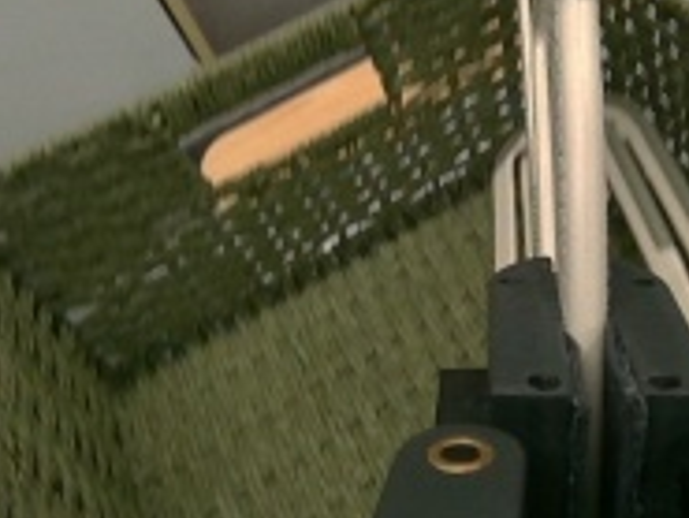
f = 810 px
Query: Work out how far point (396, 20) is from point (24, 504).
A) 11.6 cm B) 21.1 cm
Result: B
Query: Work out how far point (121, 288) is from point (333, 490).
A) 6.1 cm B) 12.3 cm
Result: B
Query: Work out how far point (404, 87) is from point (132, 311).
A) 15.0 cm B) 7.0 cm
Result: A
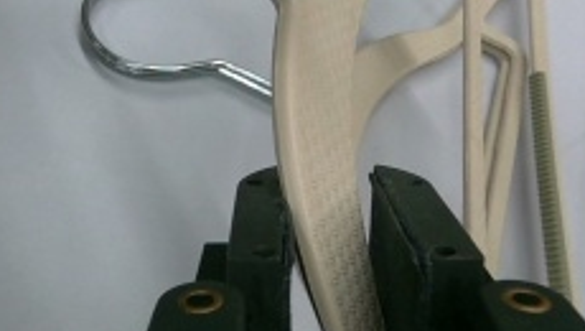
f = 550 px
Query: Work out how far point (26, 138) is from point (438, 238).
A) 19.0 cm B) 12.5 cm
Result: B
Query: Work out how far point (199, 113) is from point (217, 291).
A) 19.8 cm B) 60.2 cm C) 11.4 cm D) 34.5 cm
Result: C
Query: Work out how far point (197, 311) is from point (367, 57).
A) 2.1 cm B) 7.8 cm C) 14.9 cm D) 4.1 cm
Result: C
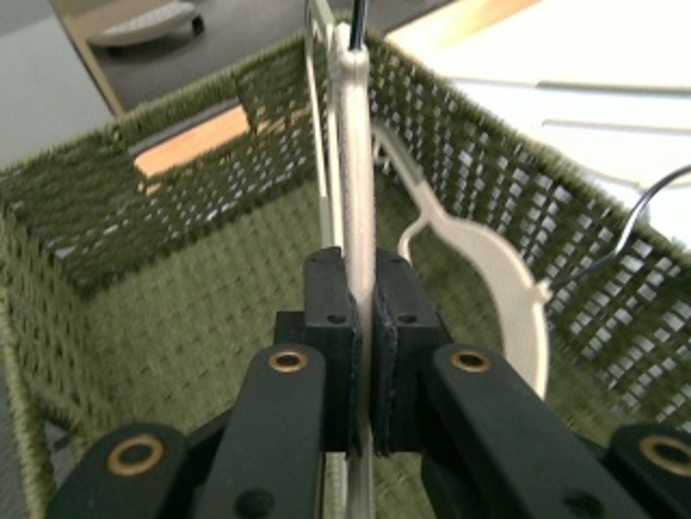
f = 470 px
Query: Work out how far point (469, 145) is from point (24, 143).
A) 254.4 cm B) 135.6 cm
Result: B
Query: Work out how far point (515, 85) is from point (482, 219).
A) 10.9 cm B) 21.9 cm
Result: B
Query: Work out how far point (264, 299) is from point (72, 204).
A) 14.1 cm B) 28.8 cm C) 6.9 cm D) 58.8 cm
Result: A
